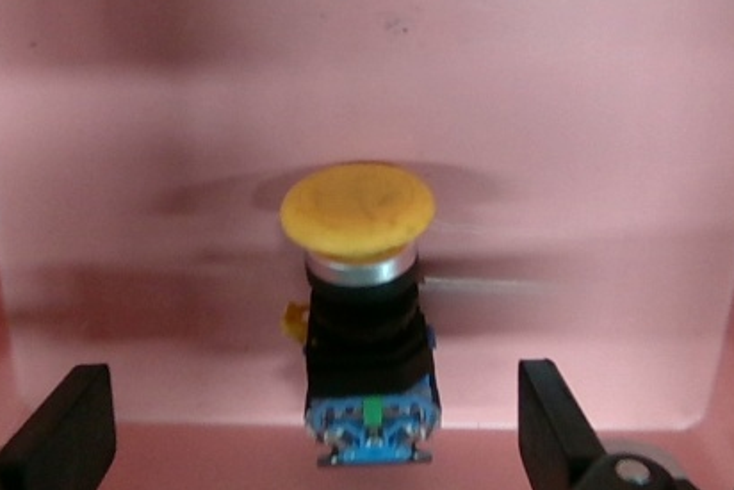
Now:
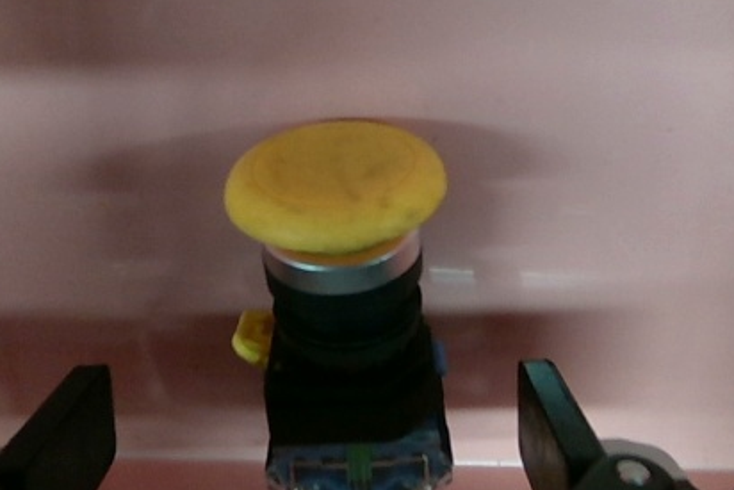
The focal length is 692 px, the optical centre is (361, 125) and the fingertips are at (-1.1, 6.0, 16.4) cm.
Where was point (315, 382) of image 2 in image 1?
[341, 351]
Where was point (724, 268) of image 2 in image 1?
[643, 269]
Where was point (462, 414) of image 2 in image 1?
[449, 384]
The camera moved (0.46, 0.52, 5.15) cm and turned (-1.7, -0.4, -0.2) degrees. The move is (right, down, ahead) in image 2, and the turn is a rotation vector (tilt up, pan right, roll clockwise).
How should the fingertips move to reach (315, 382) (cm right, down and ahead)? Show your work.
Same point in image 1: (341, 351)
Lens distortion: small
Without the rotation = (341, 351) rotated by (1.7, 0.4, 0.2) degrees = (345, 328)
Shift in y = 328 - 382 = -54 px
Pixels from centre = 328 - 125 = 203 px
Depth = (focal length × move down - pixels from centre × move ahead) / shift = (692 × 0.52 - 203 × 5.15) / (-54) = (359.84 - 1045.45) / (-54) = -685.61 / (-54) = 12.7 cm
Right of the camera = (x - centre x) × depth / focal length = (315 - 361) × 12.7 / 692 = -0.8 cm
Down from the camera = (y - centre y) × depth / focal length = (382 - 125) × 12.7 / 692 = 4.7 cm
From the fingertips = (right, down, depth) - fingertips = (-0.8, 4.7, 12.7) - (-1.1, 6.0, 16.4) = (0.3, -1.3, -3.7) cm
Would closing now pinch that exact spot? maybe
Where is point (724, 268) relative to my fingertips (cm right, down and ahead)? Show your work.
Same point in image 1: (643, 269)
Lens distortion: small
Without the rotation = (643, 269) rotated by (1.7, 0.4, 0.2) degrees = (647, 249)
Shift in x = 647 - 724 = -77 px
Pixels from centre = 647 - 361 = 286 px
Depth = (focal length × move right - pixels from centre × move ahead) / shift = (692 × 0.46 - 286 × 5.15) / (-77) = (318.32 - 1472.9) / (-77) = -1154.58 / (-77) = 15.0 cm
Right of the camera = (x - centre x) × depth / focal length = (724 - 361) × 15.0 / 692 = 7.9 cm
Down from the camera = (y - centre y) × depth / focal length = (268 - 125) × 15.0 / 692 = 3.1 cm
From the fingertips = (right, down, depth) - fingertips = (7.9, 3.1, 15.0) - (-1.1, 6.0, 16.4) = (9.0, -2.9, -1.4) cm
Would closing now pinch that exact spot? no
